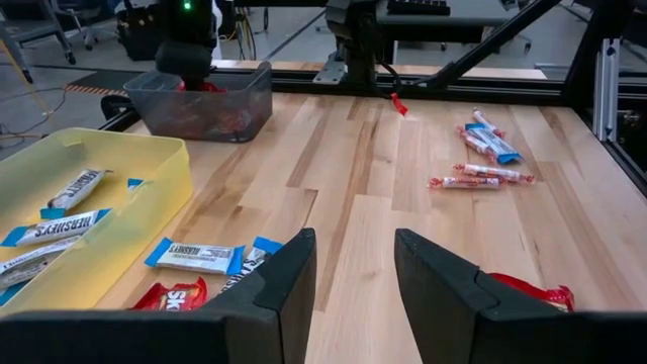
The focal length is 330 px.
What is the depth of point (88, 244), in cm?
26.2
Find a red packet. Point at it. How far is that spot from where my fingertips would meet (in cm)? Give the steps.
Where the fingertips would meet: pixel (356, 242), depth: about 11.0 cm
Red packet: pixel (185, 297), depth: about 27.6 cm
Ahead = object depth - fingertip depth = 27.6 - 11.0 = 16.6 cm
Right of the fingertips: about -13.0 cm
Down from the fingertips: about 7.7 cm
Total distance = sqrt(ahead^2 + right^2 + down^2) = sqrt(16.6^2 + (-13.0)^2 + 7.7^2) = 22.4 cm
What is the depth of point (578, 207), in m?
0.352
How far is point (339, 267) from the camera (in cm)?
30.4
